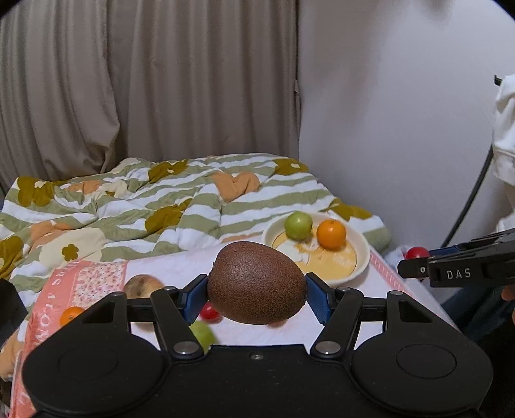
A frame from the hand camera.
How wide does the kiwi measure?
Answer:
2.3 inches
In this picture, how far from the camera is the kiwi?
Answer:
5.1 inches
